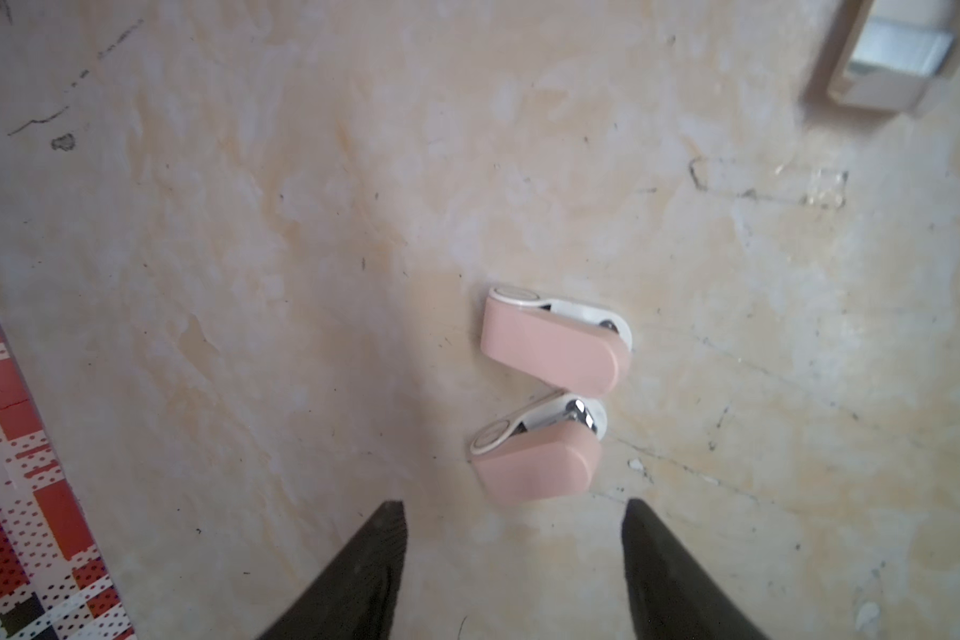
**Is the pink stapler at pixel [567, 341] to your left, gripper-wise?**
No

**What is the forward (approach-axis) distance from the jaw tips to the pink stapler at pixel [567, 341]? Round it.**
Only counting the approach direction, the pink stapler at pixel [567, 341] is forward of the fingertip plane by 0.05 meters.

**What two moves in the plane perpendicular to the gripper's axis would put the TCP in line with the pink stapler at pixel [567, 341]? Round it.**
To line the gripper up with the pink stapler at pixel [567, 341] in its own frame, it should move 0.02 meters to the right and 0.02 meters up.

